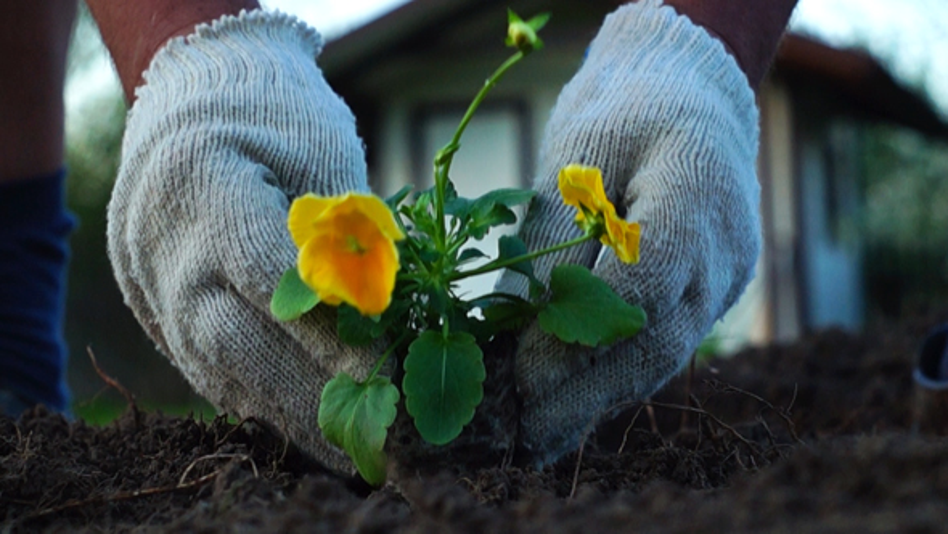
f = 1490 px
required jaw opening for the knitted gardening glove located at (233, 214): 4.5 inches
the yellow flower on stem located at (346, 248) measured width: 2.0 inches
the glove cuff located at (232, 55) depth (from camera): 26.9 inches
